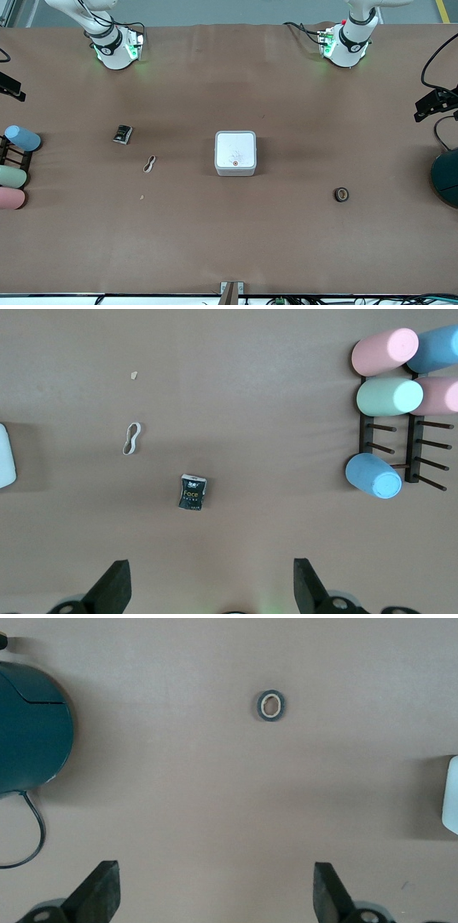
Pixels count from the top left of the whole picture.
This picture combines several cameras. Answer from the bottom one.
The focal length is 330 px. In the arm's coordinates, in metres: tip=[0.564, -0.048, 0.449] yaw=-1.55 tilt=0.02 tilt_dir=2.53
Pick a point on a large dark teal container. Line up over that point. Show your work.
Large dark teal container: at (4, 733)
Going straight down, the gripper lands at: (234, 767)
Gap right in the image ≈ -0.297 m
Gap up in the image ≈ 0.075 m
Image right, in the arm's axes = (cos(yaw), sin(yaw)) = (cos(-1.55), sin(-1.55)) = (0.021, -1.000)
Image up, in the arm's axes = (-sin(yaw), cos(yaw)) = (1.000, 0.021)
Move = gap right × image right + gap up × image up = -0.297 × (0.021, -1.000) + 0.075 × (1.000, 0.021) = (0.069, 0.299) m
New position = tip + move = (0.564, -0.048) + (0.069, 0.299) = (0.633, 0.251) m
Length of the move = √(0.069² + 0.299²) = 0.307 m
Lined up to begin with (within 0.02 m)? 0.307 ≥ 0.02, so no
